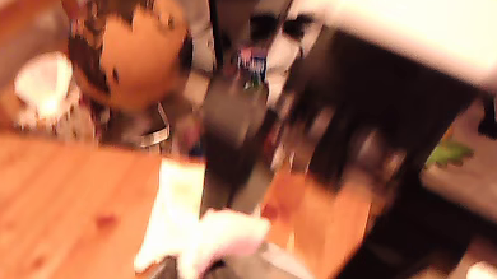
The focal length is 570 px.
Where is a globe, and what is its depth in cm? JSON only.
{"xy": [129, 40], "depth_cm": 103.6}
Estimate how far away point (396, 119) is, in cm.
21.2
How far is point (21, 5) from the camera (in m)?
1.150
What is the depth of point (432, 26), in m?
0.158
